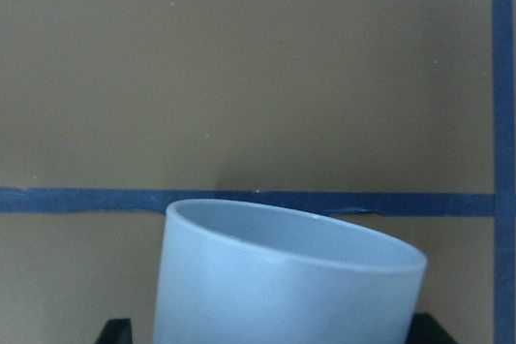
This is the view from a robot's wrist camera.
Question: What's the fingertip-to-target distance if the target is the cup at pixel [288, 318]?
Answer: 5.2 centimeters

